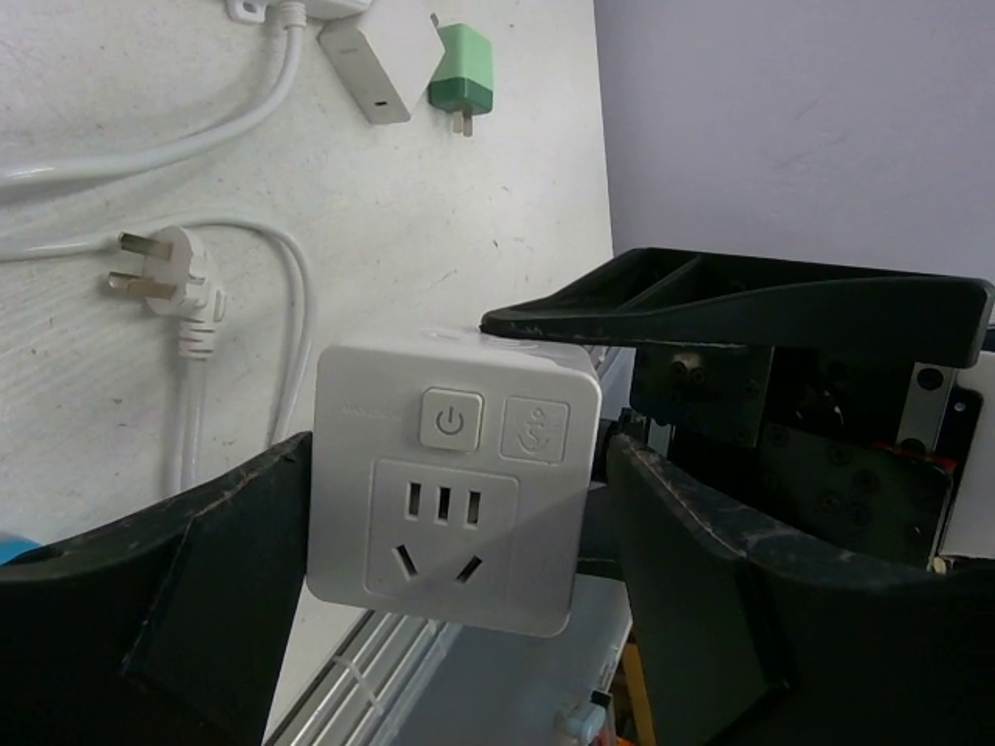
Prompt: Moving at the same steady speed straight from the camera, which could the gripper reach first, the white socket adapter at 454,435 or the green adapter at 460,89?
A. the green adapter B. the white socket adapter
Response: B. the white socket adapter

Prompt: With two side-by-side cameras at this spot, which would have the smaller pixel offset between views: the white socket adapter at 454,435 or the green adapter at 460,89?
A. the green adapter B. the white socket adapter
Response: A. the green adapter

